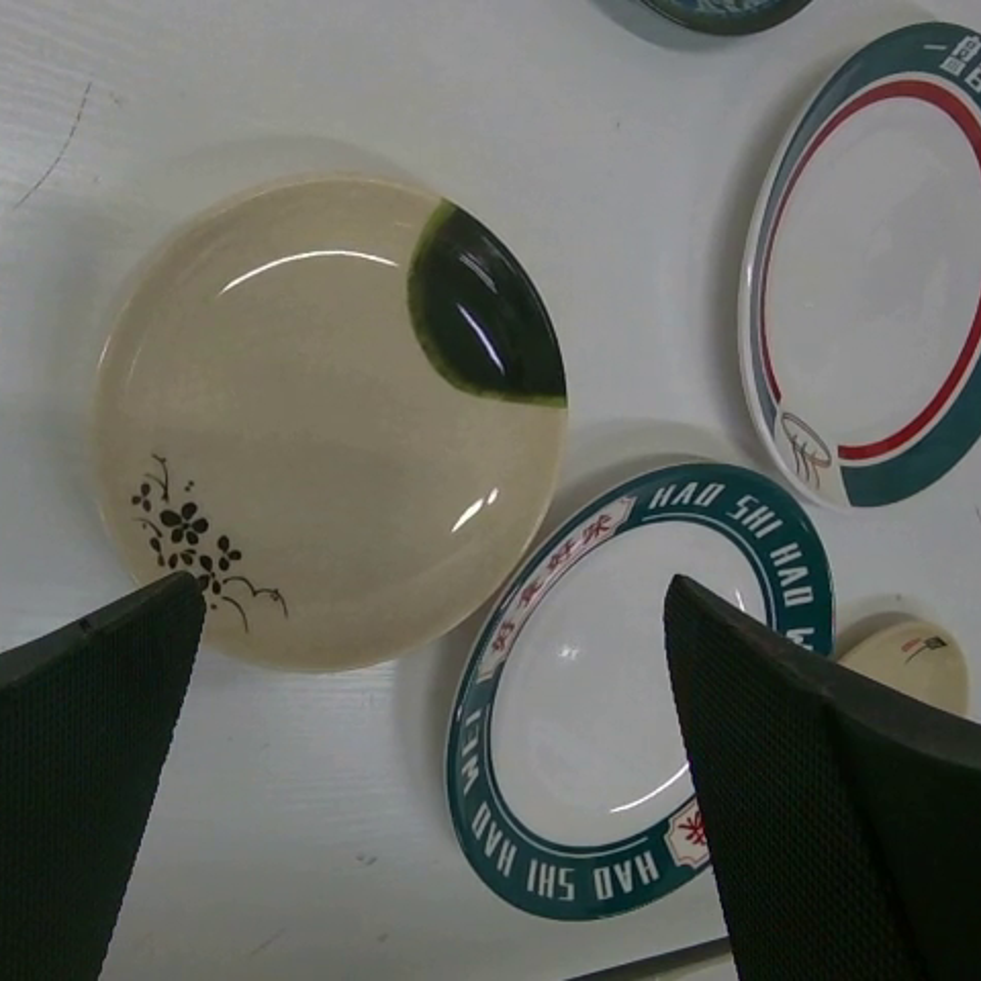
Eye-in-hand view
For the round cream flower-marked plate at x=330, y=409, the width is 6 inches.
From the camera's viewpoint, the farther of the round cream flower-marked plate at x=330, y=409 and the white teal-rimmed plate at x=902, y=234 is the white teal-rimmed plate.
